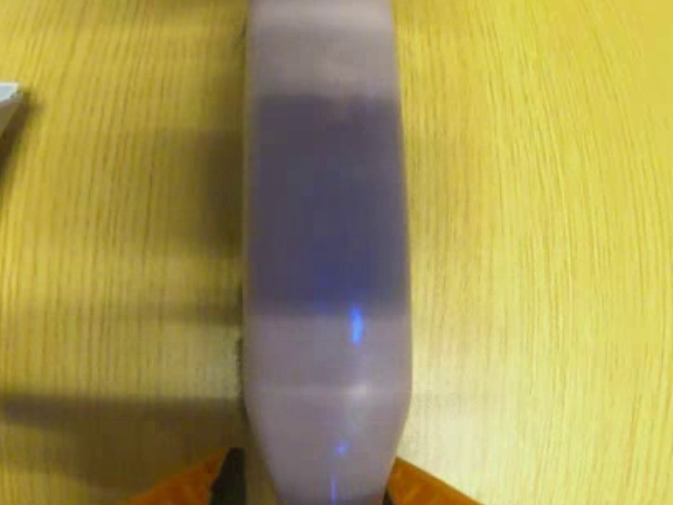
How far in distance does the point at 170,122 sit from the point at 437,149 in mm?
84

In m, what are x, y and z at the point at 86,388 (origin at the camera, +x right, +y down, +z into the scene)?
(-0.074, 0.046, 0.140)

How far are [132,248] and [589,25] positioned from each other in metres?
0.19

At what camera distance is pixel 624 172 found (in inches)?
6.52

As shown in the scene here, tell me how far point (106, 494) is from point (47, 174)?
11.6 cm

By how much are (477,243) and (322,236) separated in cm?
6.4

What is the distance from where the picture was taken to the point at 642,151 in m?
0.17

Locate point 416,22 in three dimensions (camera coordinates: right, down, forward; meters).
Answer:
(0.029, -0.091, 0.168)

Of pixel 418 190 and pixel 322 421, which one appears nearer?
pixel 322 421

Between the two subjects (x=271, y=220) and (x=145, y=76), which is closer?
(x=271, y=220)

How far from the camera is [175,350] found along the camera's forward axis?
0.472 feet

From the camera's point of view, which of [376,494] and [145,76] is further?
[145,76]

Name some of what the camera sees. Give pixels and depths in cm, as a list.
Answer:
- matching broom [324,217]: 11.1 cm

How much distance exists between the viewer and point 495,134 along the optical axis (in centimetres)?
16.3

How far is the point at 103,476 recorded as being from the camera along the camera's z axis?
5.35 inches

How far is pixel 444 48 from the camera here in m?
0.17

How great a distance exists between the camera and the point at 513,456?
147 millimetres

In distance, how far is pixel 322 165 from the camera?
11.3 centimetres
